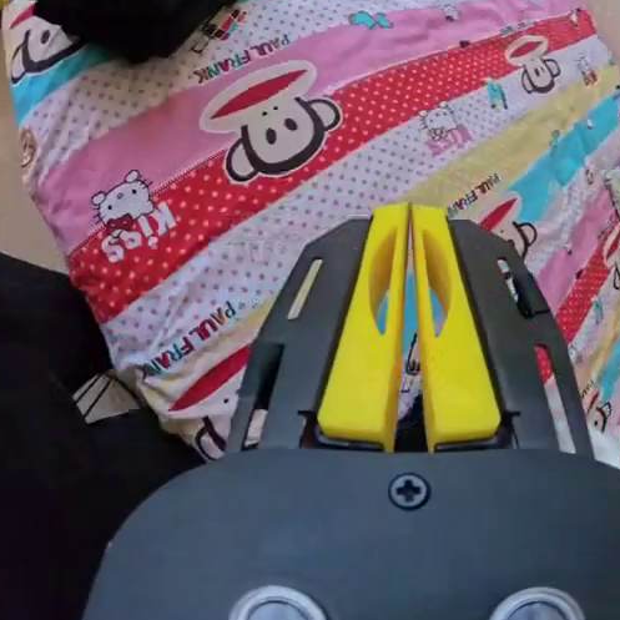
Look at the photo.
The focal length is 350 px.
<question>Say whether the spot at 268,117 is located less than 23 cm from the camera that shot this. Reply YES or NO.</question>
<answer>NO</answer>
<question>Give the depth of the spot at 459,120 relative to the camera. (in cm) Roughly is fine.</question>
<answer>roughly 52 cm</answer>
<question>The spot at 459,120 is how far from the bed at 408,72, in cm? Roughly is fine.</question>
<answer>roughly 13 cm</answer>
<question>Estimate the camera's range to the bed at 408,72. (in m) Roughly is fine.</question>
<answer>roughly 0.49 m</answer>
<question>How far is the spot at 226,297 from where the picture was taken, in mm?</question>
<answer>roughly 470 mm</answer>
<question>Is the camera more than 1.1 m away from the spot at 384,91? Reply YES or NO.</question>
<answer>NO</answer>
